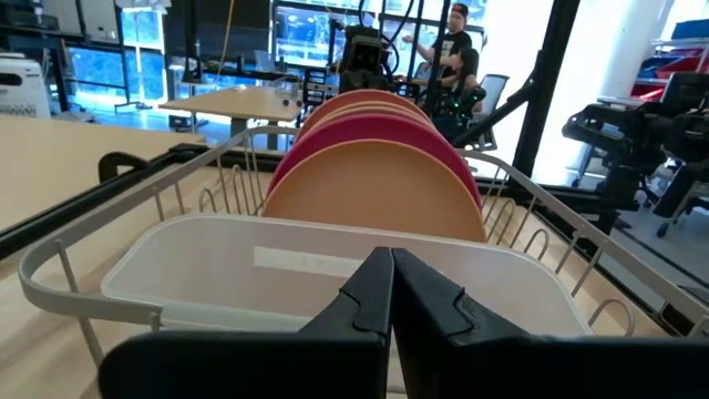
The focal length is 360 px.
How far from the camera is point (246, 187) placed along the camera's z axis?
0.55 metres

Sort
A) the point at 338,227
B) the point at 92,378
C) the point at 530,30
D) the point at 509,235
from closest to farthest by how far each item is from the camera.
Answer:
the point at 338,227 < the point at 92,378 < the point at 509,235 < the point at 530,30

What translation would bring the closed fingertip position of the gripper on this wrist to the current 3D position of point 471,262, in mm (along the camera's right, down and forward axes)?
(44, 9, 62)

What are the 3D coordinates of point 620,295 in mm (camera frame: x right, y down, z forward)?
(297, 104, 400)

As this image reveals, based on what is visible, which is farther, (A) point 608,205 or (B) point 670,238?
(B) point 670,238

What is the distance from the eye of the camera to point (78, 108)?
358.5 cm

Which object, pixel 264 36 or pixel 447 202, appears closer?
pixel 447 202

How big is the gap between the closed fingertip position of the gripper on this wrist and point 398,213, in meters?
0.17

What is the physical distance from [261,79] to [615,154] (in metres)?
3.33

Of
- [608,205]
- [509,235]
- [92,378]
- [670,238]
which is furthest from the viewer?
[670,238]

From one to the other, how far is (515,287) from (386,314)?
126 millimetres

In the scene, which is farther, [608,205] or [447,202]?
[608,205]

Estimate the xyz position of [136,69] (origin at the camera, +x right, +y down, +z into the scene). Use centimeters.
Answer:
(-223.9, -135.1, 359.1)

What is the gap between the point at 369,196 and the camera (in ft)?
0.90

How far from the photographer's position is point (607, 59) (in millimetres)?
3551

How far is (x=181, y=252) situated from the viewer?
17.6 centimetres

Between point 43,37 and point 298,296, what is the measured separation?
15.067ft

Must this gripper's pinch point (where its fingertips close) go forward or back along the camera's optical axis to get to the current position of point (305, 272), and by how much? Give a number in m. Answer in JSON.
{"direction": "forward", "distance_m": 0.073}

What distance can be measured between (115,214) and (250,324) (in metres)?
0.14

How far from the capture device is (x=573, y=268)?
1.461 feet

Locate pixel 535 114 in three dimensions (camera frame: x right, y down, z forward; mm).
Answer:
(357, -177, 716)

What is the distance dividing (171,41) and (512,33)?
10.926ft

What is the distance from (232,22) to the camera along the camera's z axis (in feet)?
11.11

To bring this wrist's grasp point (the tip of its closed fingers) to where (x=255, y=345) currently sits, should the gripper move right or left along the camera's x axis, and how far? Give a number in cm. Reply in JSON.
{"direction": "left", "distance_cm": 2.0}

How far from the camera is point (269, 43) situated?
11.265 feet

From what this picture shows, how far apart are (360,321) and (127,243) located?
408mm

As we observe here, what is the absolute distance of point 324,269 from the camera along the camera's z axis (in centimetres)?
18.1
